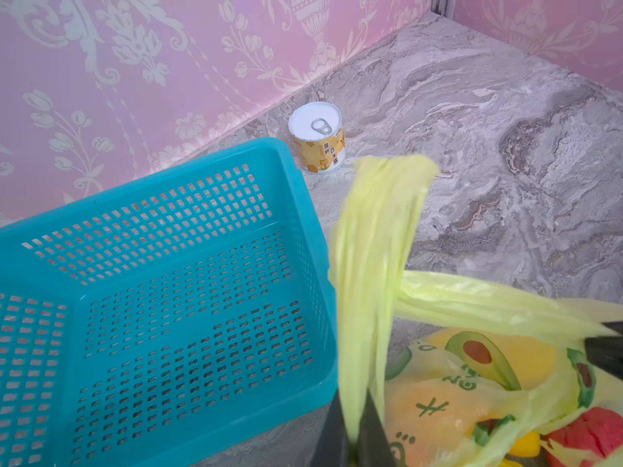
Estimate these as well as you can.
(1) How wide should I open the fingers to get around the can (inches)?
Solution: 2.7
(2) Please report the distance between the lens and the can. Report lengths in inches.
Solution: 15.2
